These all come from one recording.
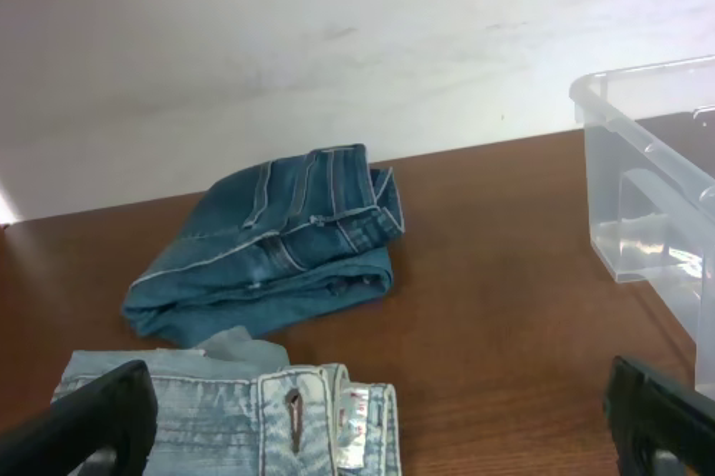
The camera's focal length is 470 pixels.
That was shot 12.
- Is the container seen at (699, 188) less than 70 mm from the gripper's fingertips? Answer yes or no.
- No
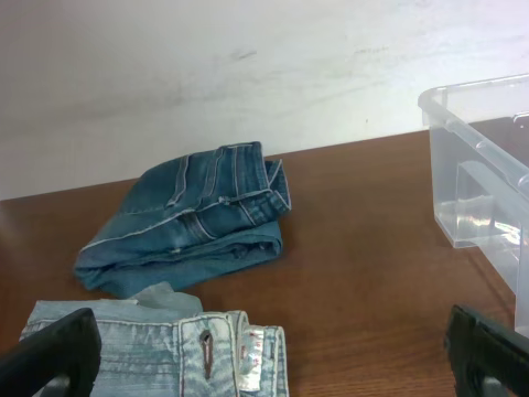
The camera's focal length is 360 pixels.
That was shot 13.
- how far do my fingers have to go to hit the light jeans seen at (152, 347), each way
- Left by 85 mm, then down by 131 mm, then forward by 107 mm
